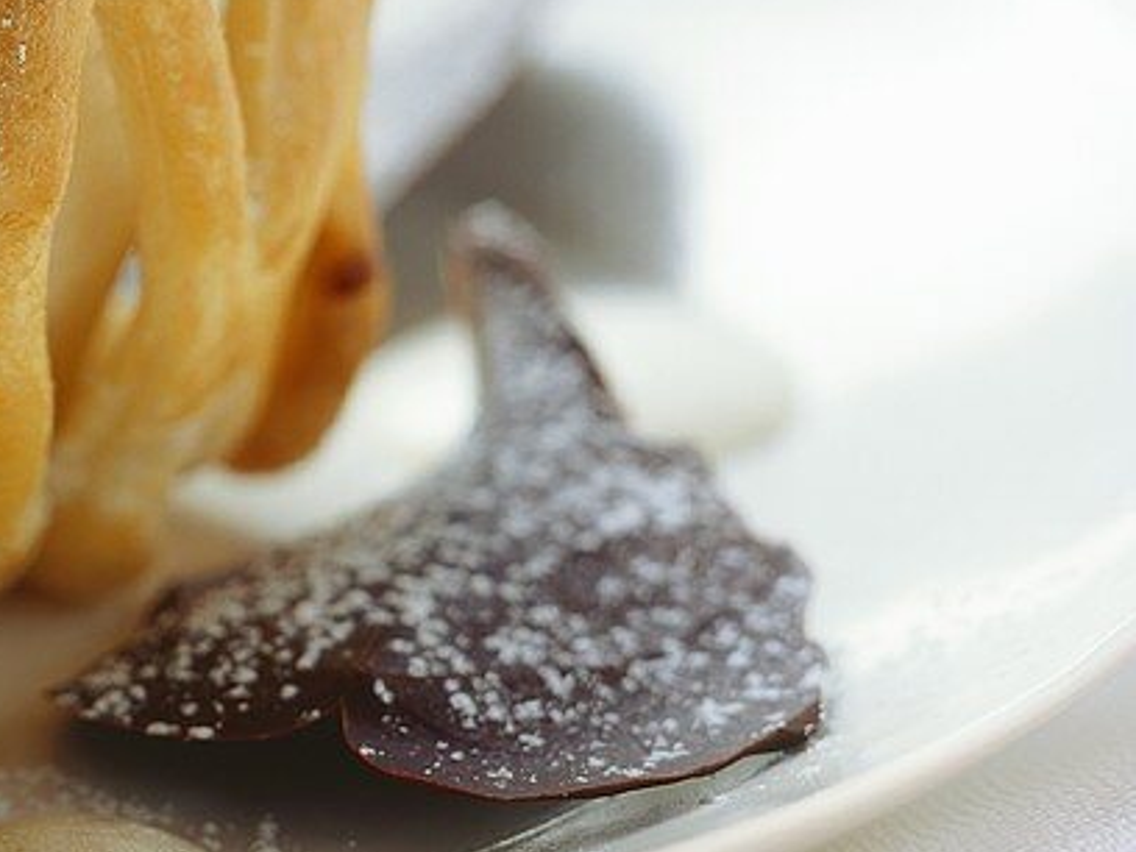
what is distance of the chocolate leaf @ (499, 597) to the camera
Report lengths in cm.
35.8 centimeters

For this image, determine the depth of the point at (79, 558). Report lengths in cm.
37.6 centimeters

how far the point at (973, 446) from the chocolate leaf @ (499, 597)
Report lengths in cm.
4.3 centimeters

The point at (973, 446) is how far from the camera, in cm?
38.3 centimeters

Guess how far the point at (1009, 115) is from the lens. Report lengths in cm.
41.8 centimeters

Work out how far the point at (296, 666) is from the camera's viewpoint. Report lengths in cm.
35.0 centimeters

How far would I have to move to get from the point at (296, 666) to the point at (1009, 115) in a straight line, in cm?
9.4 centimeters

